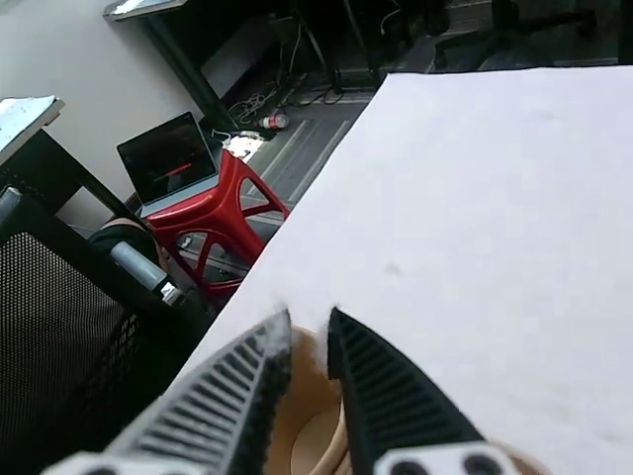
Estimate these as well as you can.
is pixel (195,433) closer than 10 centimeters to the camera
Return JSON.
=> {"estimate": true}
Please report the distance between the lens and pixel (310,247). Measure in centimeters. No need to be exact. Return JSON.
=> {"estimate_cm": 43}
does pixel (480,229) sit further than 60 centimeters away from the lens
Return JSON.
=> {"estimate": false}
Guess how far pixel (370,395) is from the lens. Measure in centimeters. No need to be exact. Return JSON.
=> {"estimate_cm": 9}
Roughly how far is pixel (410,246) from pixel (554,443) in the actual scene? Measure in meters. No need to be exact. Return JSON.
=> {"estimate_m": 0.17}
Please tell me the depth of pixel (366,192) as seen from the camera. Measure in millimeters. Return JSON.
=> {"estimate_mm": 443}
